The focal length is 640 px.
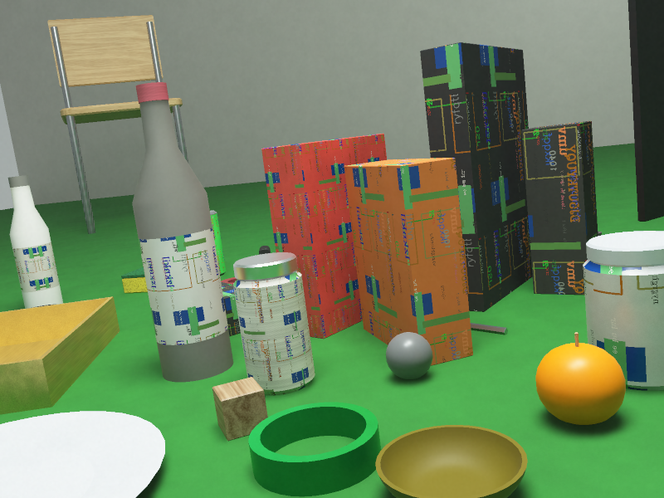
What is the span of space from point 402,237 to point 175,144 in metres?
0.250

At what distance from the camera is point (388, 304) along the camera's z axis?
0.662 meters

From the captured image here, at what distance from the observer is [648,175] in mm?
663

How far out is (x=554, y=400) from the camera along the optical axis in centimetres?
44.7

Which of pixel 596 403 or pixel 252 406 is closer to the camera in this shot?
pixel 596 403

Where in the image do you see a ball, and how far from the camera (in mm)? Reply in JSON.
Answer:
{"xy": [409, 355], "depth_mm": 563}

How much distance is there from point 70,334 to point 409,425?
409 millimetres

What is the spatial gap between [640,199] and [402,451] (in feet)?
1.357

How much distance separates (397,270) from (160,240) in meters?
0.236

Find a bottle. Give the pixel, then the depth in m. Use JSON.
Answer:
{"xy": [178, 251], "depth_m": 0.631}

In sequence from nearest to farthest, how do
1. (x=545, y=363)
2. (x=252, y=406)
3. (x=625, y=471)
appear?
(x=625, y=471) < (x=545, y=363) < (x=252, y=406)

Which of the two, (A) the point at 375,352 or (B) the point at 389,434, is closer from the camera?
(B) the point at 389,434

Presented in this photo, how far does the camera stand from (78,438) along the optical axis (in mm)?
525

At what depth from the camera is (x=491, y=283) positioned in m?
0.781

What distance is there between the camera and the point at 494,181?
0.788 meters

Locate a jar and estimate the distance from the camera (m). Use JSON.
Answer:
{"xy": [274, 322], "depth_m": 0.570}

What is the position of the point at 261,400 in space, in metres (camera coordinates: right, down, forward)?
(-0.057, 0.121, 0.511)

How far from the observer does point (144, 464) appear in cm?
45.5

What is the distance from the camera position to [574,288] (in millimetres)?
785

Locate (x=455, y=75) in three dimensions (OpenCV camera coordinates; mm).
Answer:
(140, -197, 723)
